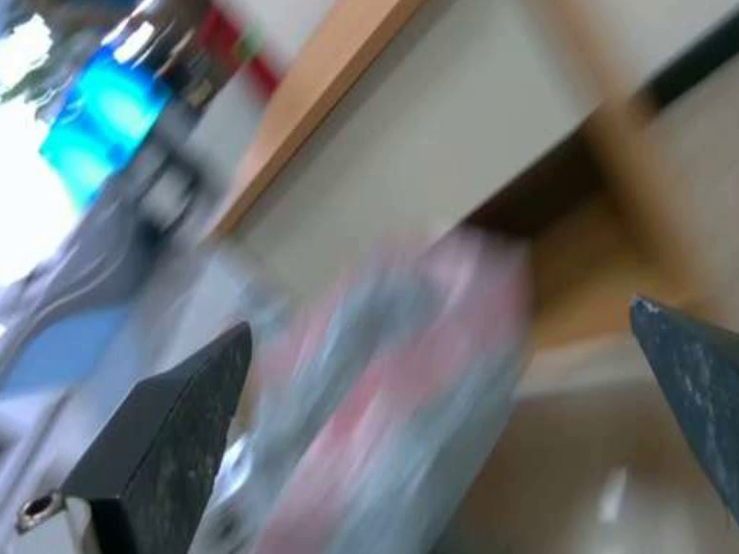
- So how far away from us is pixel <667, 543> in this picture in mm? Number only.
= 451
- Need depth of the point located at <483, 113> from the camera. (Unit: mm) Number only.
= 427
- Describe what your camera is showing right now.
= A tilted, motion-blurred indoor view shows two dark gripper jaws in front of a blurry pink and grey-blue striped item, with pale panels edged in wood behind it and a bright blue patch near a glare of light at the upper left.
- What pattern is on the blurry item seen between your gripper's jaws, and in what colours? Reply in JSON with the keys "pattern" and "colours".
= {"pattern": "stripes", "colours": ["pink", "grey-blue"]}
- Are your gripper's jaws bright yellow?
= No, the gripper's jaws are dark, close to black.
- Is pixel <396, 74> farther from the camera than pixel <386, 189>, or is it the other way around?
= pixel <386, 189>
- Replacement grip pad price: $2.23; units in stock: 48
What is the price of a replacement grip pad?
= A replacement grip pad costs $2.23.
